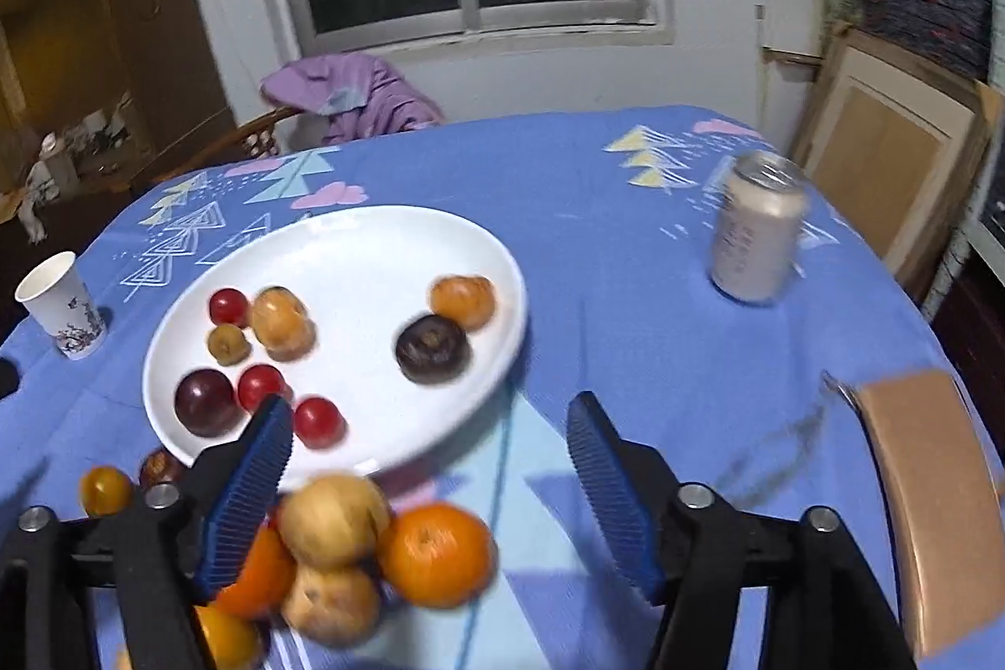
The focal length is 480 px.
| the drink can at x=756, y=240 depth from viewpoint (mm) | 251 |
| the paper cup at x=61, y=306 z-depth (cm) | 33.0 |
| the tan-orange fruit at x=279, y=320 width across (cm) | 3.8 |
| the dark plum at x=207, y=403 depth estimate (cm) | 24.7 |
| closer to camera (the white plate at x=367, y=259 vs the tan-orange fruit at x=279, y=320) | tan-orange fruit |
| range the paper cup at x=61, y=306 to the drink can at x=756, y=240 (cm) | 53.5 |
